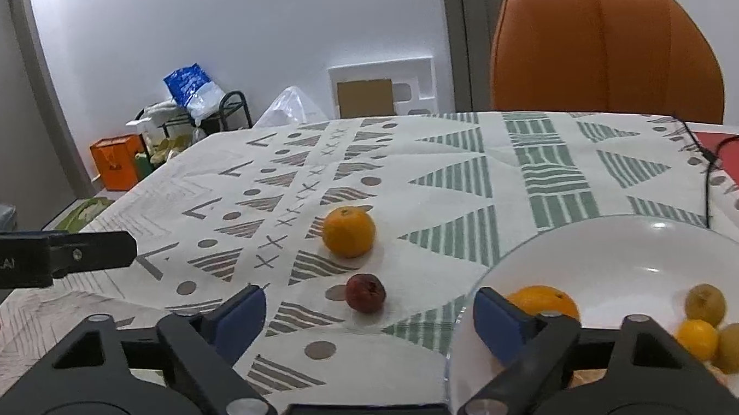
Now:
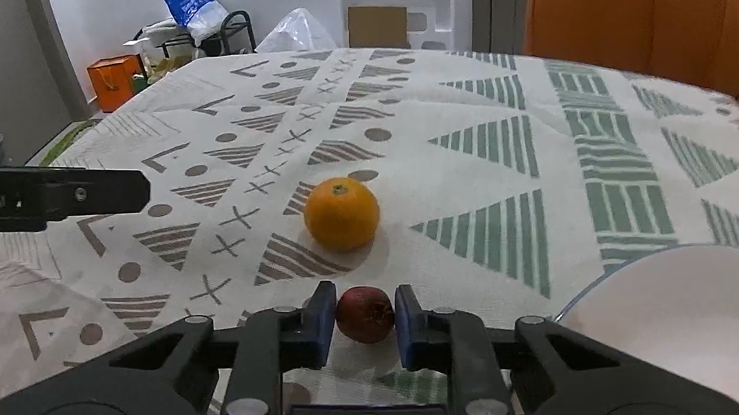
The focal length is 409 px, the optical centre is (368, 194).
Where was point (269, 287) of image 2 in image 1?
[299, 285]
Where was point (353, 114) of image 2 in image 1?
[351, 168]
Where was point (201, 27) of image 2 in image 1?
[200, 107]
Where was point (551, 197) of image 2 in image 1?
[501, 209]
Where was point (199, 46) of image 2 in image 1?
[199, 125]
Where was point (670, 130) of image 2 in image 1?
[605, 150]
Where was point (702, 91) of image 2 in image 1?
[642, 116]
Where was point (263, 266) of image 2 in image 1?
[294, 272]
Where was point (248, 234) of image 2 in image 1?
[281, 252]
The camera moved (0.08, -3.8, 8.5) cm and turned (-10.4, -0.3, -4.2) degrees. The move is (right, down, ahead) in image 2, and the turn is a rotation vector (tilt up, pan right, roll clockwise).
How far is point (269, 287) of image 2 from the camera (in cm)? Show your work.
In image 1: (299, 285)
Lens distortion: small
Corrected for the turn = (299, 285) rotated by (10.4, 0.3, 4.2) degrees = (299, 204)
Disparity in y = 204 - 287 = -83 px
Pixels from centre = 204 - 194 = 10 px
Depth = (focal length * move down - pixels from centre * move ahead) / disparity = (409 * (-3.8) - 10 * 8.5) / (-83) = (-1554.2 - 85) / (-83) = -1639.2 / (-83) = 19.7 cm
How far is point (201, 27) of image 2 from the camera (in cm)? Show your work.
In image 1: (200, 107)
Lens distortion: too large to triangulate
Estimated depth ≈ 157.2 cm
